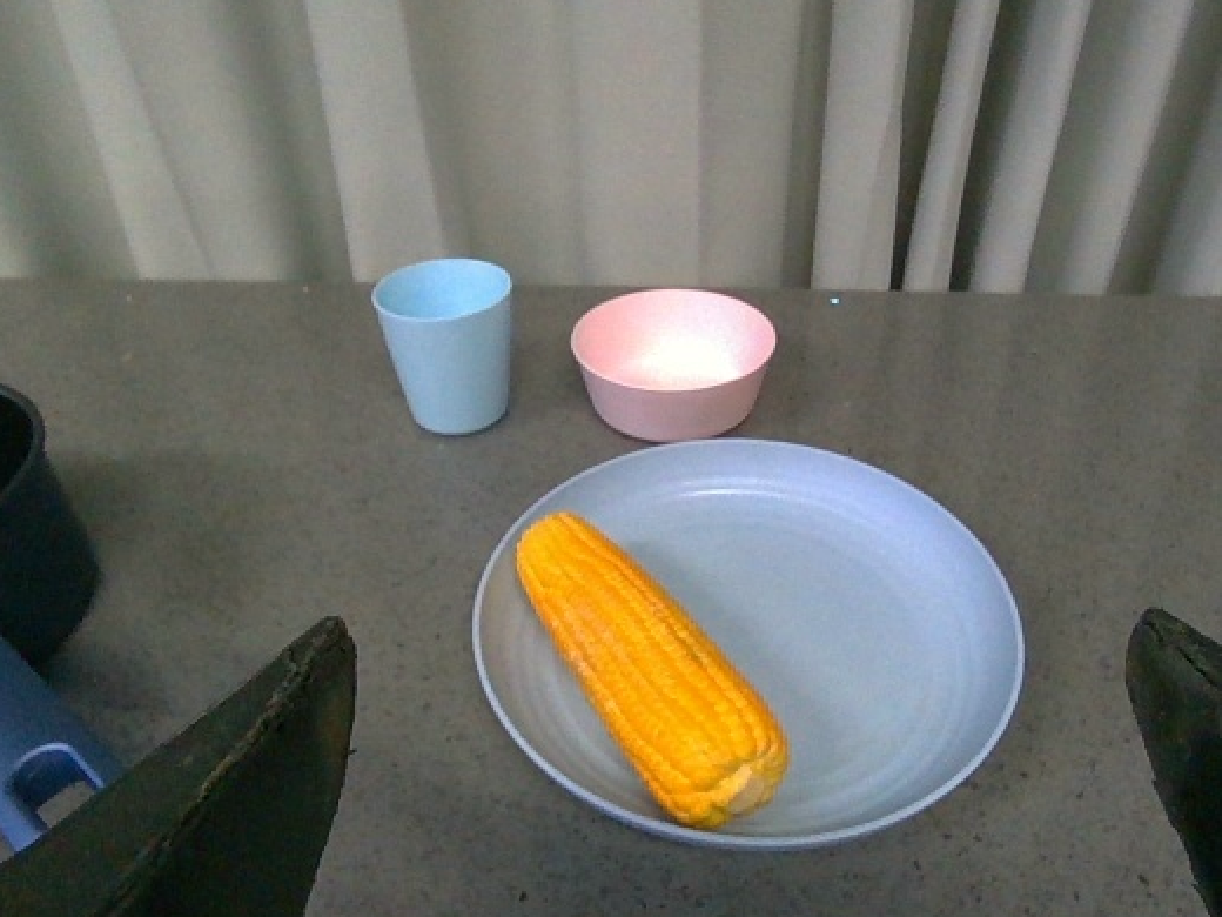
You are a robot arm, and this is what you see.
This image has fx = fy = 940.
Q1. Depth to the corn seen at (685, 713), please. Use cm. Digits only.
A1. 32.1

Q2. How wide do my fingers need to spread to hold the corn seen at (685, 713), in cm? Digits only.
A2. 4.8

